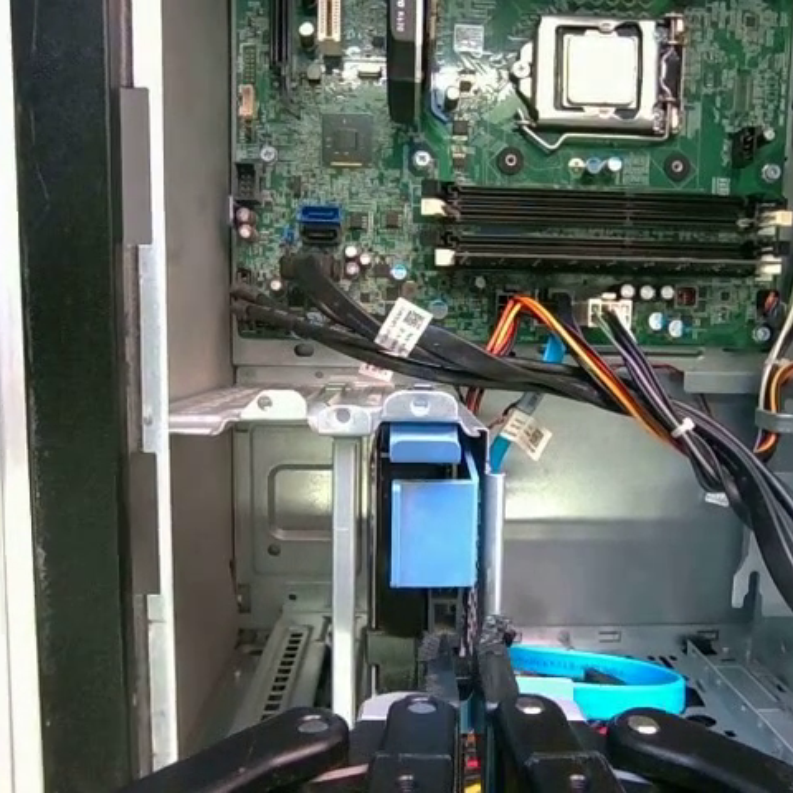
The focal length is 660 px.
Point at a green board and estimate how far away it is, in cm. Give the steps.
Pixel: (737, 50)
Edge pixels: (260, 174), (762, 174)
Size in pixels = 762 - 260 = 502 px
Real size ≈ 22.3 cm
Depth = focal length · real size / size in pixels = 660 · 22.3 / 502 = 29.3 cm
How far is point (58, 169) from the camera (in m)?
0.129
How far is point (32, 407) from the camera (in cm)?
13.3
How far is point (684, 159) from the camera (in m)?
0.289
